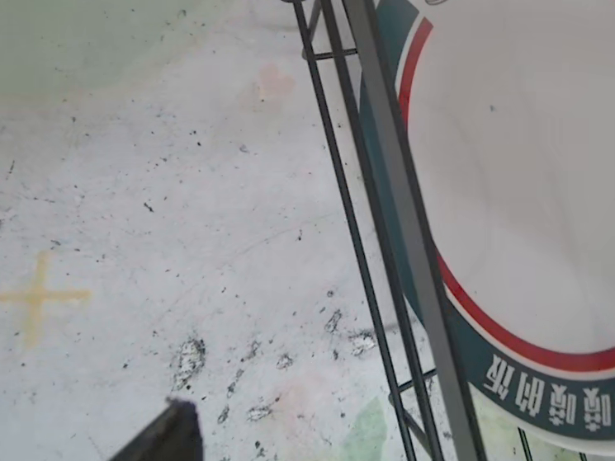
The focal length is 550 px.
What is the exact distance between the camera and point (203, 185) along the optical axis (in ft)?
0.85

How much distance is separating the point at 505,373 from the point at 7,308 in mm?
184

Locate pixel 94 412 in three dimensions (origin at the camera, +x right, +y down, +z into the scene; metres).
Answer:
(-0.073, 0.060, 0.253)

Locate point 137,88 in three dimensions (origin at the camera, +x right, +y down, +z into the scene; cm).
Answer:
(-6.9, -5.9, 26.0)

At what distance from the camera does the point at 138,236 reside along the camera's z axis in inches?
10.14

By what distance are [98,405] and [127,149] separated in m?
0.09

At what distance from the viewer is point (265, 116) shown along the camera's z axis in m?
0.26

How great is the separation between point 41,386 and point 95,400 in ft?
0.06

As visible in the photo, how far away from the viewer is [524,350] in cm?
18.0

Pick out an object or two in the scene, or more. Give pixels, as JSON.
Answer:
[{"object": "end plate", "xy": [557, 172]}]

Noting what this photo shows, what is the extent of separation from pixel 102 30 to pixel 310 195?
10.9 centimetres

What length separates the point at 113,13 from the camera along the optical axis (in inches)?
10.25

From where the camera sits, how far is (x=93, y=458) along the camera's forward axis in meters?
0.25

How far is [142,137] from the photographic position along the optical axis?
0.26 m

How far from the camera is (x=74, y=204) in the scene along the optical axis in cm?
25.6
